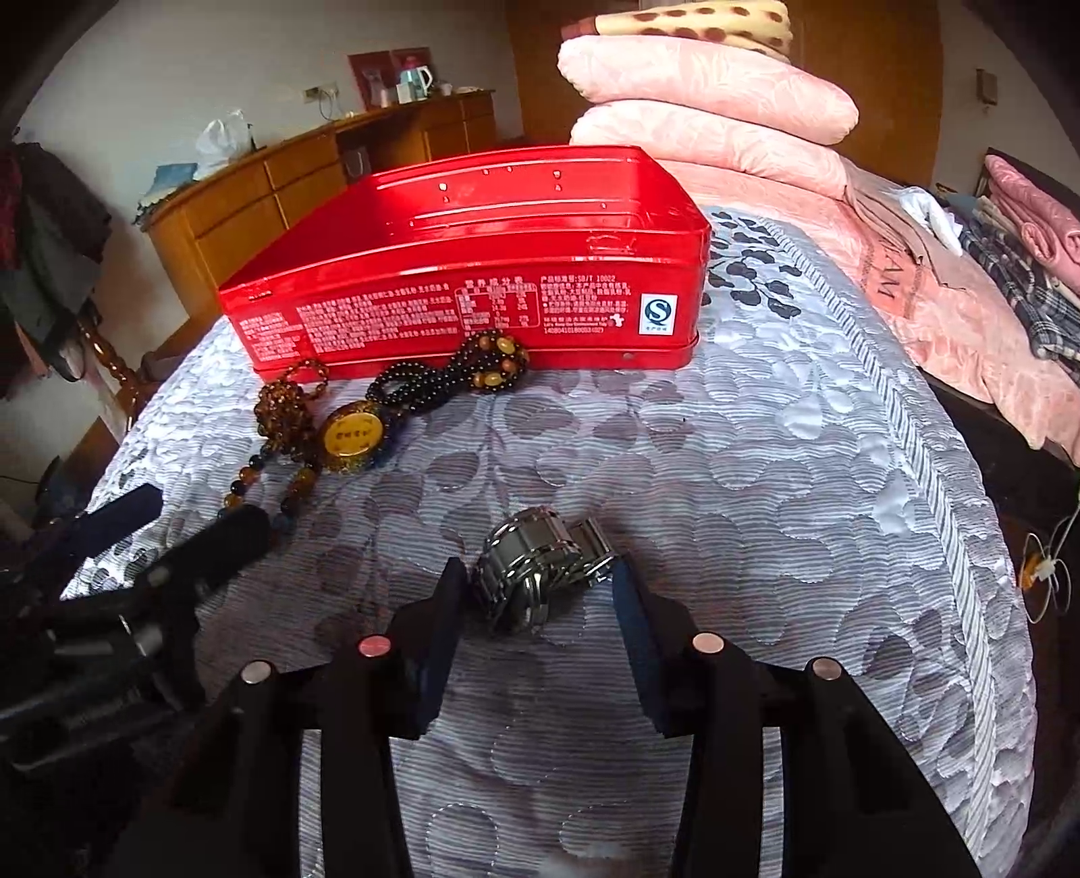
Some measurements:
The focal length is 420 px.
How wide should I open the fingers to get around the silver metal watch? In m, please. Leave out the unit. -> 0.024
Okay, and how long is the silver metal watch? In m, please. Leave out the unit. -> 0.042
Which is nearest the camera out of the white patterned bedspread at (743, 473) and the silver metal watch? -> silver metal watch
